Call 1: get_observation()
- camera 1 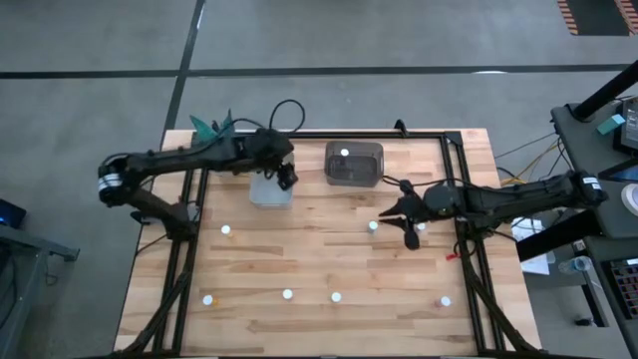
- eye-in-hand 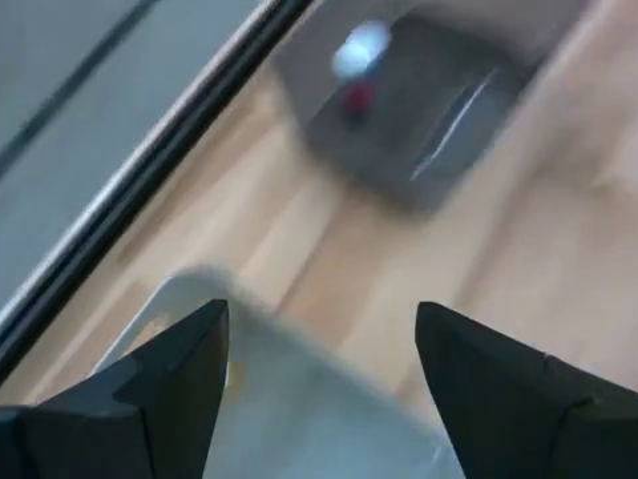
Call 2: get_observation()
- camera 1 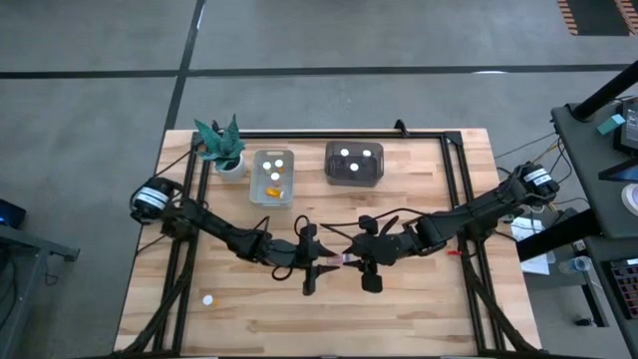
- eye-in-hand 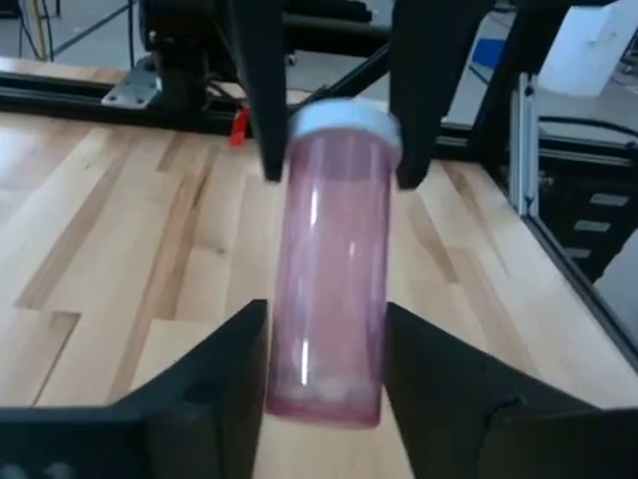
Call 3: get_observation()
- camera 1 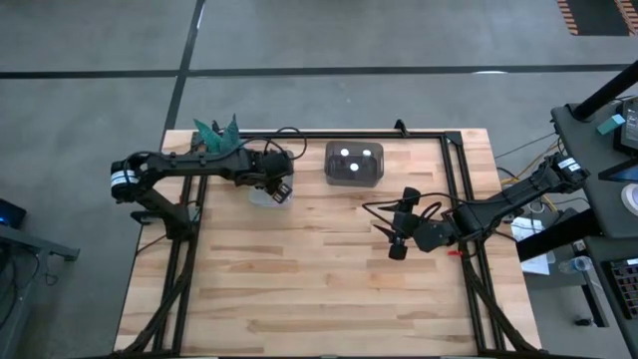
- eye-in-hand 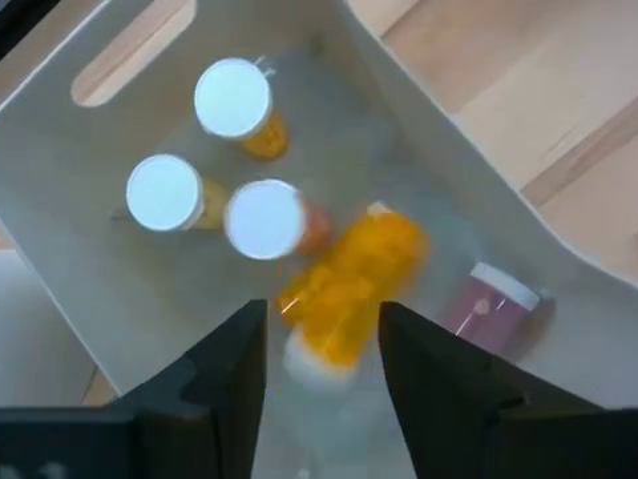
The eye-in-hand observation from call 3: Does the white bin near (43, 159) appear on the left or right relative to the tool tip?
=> left
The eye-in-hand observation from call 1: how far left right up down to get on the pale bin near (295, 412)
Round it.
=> left 0 centimeters, then down 14 centimeters
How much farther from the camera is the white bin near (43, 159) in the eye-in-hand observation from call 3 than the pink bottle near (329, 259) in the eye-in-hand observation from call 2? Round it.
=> 8 centimeters
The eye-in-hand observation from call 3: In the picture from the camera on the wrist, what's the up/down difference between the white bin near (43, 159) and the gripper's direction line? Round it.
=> up 3 centimeters
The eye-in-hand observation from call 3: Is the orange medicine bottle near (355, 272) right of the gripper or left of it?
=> right
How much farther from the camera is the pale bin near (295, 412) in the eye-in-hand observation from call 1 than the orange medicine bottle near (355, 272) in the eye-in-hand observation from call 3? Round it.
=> 10 centimeters
